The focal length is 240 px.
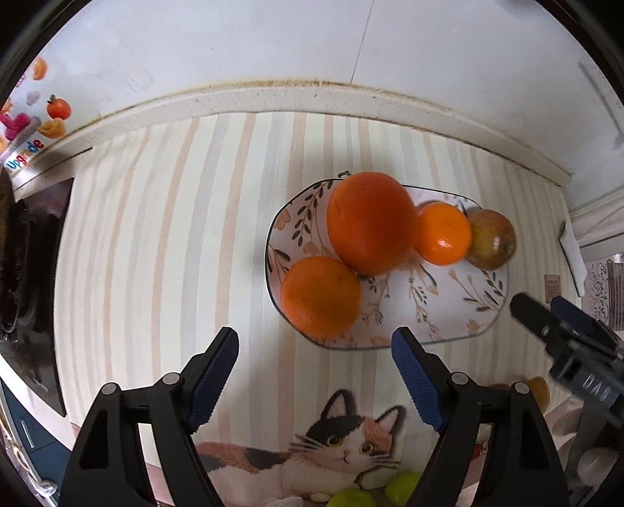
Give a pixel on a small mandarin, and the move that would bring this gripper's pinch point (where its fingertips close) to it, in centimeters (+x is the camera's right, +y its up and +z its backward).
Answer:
(442,233), offset (11.7, 6.4, -6.3)

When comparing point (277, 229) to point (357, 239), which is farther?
point (277, 229)

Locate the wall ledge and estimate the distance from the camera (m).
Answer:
(312, 101), 0.250 m

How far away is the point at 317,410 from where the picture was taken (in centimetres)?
20.9

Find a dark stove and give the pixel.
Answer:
[27,273]

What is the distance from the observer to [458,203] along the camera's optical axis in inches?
9.28

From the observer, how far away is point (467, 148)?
0.280 metres

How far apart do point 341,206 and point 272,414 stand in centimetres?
20.7

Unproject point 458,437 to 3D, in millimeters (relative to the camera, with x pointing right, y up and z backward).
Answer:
(40, -47, -43)

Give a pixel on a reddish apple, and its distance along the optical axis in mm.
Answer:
(491, 239), 186 mm

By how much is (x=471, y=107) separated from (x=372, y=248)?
0.281m

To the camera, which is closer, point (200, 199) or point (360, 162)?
point (200, 199)

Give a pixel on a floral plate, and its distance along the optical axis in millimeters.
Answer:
(448, 304), 230 millimeters

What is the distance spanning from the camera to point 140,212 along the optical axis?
0.756ft

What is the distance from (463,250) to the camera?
19.5 cm

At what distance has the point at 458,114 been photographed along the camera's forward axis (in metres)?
0.244

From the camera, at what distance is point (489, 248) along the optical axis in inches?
7.46

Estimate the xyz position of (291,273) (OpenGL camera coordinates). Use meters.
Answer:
(-0.016, -0.007, -0.179)

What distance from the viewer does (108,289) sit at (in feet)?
0.694

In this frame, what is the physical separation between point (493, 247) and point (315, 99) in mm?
264

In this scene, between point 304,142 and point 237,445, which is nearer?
point 237,445

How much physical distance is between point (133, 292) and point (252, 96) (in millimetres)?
273
